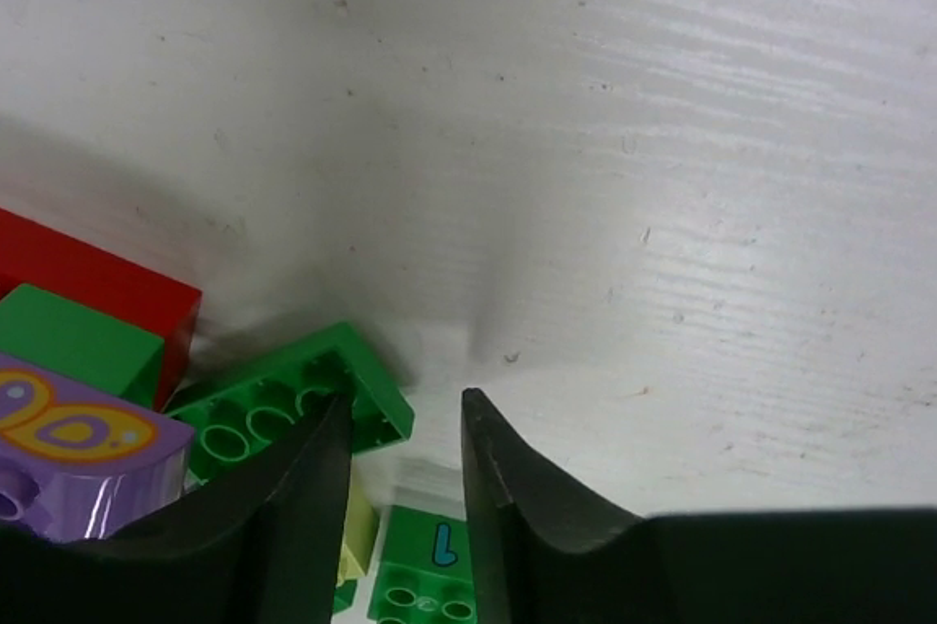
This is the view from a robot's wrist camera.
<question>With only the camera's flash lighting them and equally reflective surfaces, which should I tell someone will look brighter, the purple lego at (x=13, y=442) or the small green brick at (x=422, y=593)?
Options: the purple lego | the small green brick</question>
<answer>the purple lego</answer>
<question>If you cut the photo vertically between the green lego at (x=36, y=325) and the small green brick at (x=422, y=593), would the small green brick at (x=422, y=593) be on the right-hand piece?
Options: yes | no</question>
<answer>yes</answer>
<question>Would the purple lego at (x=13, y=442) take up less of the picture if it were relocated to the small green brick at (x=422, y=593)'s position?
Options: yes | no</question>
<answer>yes</answer>
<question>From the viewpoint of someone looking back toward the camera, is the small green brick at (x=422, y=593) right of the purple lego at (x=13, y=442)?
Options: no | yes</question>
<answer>no</answer>
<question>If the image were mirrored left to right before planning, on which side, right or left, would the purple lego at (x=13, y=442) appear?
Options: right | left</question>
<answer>right</answer>
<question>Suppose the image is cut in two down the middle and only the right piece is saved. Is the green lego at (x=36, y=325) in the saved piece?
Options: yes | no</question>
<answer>no</answer>
